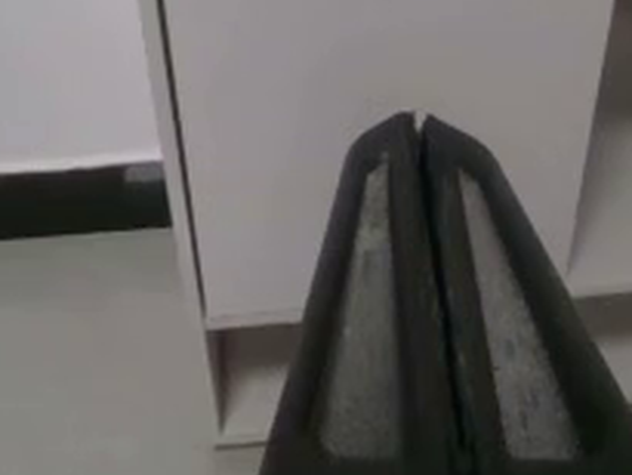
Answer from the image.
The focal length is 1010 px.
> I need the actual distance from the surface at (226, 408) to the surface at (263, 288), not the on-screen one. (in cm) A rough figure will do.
roughly 17 cm
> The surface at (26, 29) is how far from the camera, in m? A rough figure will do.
The camera is 0.82 m from the surface at (26, 29).
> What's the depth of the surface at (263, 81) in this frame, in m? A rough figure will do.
About 0.54 m from the camera.
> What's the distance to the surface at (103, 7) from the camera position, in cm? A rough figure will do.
Around 82 cm.
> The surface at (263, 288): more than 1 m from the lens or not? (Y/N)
N
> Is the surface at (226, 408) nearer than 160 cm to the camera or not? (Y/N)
Y
